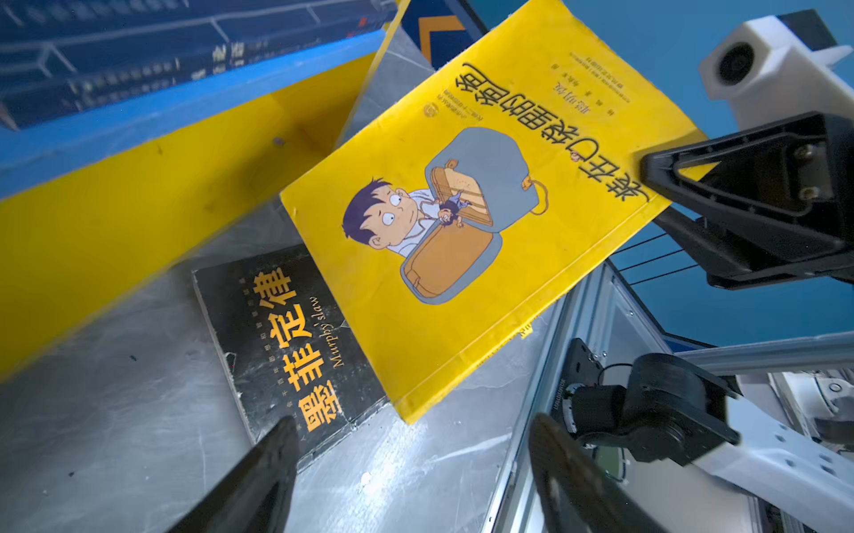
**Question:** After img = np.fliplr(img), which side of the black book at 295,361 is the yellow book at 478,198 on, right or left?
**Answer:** left

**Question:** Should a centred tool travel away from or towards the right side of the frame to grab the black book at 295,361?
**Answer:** away from

